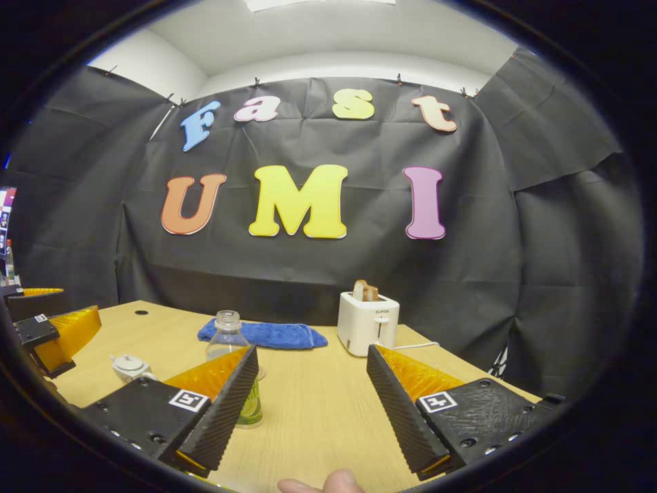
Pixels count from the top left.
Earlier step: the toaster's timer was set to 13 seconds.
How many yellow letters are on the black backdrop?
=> Two
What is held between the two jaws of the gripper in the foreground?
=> Nothing is clearly held
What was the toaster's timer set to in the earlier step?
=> The toaster's timer was set to 13 seconds.
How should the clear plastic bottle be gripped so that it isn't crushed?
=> Gently, around its sides
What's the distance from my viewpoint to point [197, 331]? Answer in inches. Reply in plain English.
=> 21.9 in.
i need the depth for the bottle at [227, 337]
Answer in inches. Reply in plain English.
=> I'd estimate 8.1 in.
